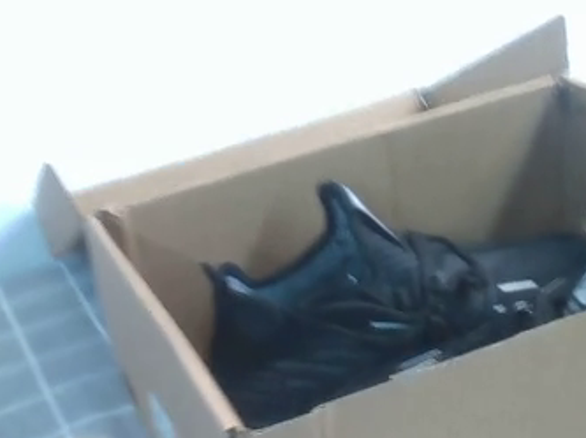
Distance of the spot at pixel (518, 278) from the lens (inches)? 24
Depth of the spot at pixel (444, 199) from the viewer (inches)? 26
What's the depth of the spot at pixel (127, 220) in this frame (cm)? 58
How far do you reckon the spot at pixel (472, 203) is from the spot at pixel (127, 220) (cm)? 22
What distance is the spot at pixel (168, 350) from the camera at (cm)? 48
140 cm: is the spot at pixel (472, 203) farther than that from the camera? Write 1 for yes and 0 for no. 0
